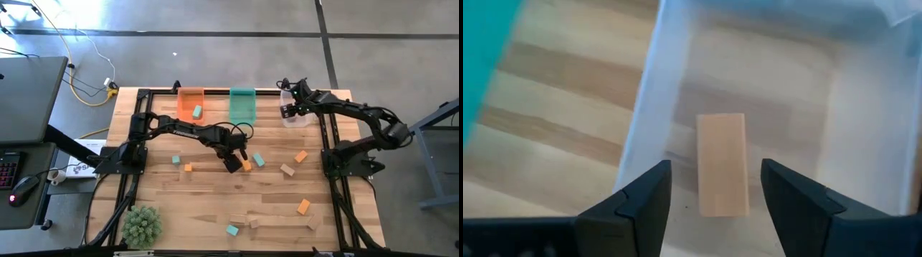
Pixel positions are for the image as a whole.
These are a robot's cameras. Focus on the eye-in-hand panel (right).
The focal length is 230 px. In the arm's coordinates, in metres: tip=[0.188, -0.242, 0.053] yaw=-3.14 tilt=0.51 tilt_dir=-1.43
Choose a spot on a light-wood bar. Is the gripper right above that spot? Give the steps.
Light-wood bar: at (720, 165)
Spot straight below the gripper: (718, 167)
Error right in the picture: about 0.001 m
Error up in the picture: about 0.001 m
Picture right, in the arm's axes = (cos(yaw), sin(yaw)) = (cos(-3.14), sin(-3.14)) = (-1.000, -0.002)
Picture up, in the arm's axes = (-sin(yaw), cos(yaw)) = (0.002, -1.000)
Move = error right * picture right + error up * picture up = 0.001 * (-1.000, -0.002) + 0.001 * (0.002, -1.000) = (-0.001, -0.001) m
Goal = tip + move = (0.188, -0.242) + (-0.001, -0.001) = (0.187, -0.243) m
Length of the move = sqrt((-0.001)^2 + (-0.001)^2) = 0.001 m
Lined up (within 0.02 m)? 0.001 < 0.02, so yes
